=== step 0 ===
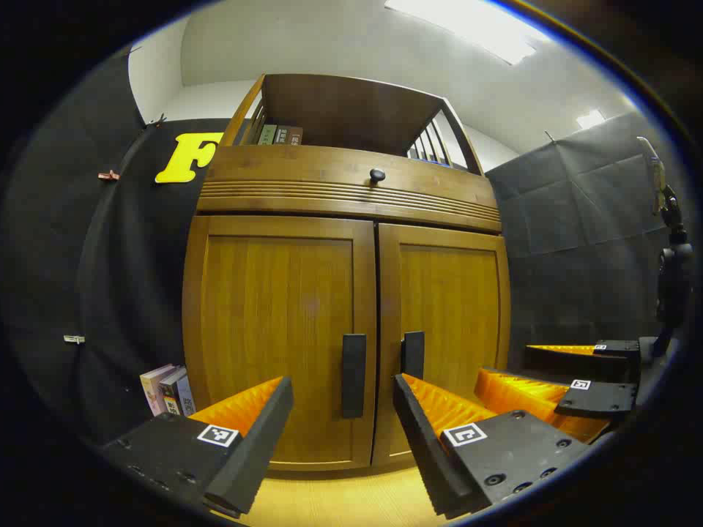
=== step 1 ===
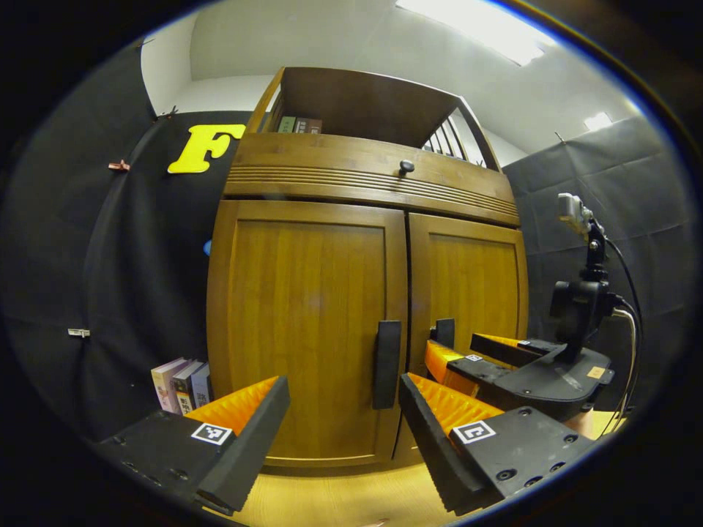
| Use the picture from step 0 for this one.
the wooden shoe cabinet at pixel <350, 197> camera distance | 0.356 meters. |
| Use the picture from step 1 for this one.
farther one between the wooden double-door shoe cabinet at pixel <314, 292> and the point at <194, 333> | The point at <194, 333>. |
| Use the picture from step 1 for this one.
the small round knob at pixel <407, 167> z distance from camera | 0.350 meters. |
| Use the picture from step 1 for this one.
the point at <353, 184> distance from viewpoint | 0.345 meters. |
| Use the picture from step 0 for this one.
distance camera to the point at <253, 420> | 0.077 meters. |
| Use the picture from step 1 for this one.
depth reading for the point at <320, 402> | 0.283 meters. |
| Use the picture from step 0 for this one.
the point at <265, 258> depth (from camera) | 0.313 meters. |
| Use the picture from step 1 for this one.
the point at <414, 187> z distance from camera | 0.368 meters. |
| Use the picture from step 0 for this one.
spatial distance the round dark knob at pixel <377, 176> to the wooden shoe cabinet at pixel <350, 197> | 0.062 meters. |
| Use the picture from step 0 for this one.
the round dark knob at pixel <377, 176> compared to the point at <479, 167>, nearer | The round dark knob at pixel <377, 176>. |
